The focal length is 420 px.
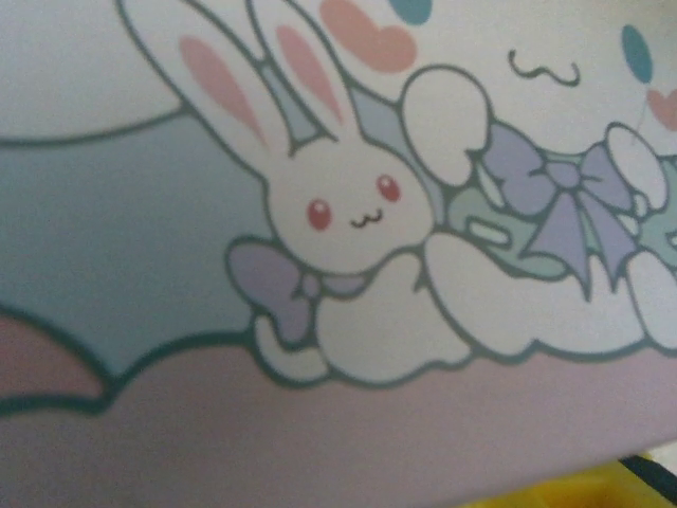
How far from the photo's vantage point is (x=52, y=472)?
28 mm

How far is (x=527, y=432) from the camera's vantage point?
0.042 meters

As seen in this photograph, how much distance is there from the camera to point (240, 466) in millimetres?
32

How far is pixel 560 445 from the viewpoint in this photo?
42 millimetres

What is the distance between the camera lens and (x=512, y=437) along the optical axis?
41mm

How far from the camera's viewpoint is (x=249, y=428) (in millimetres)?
33
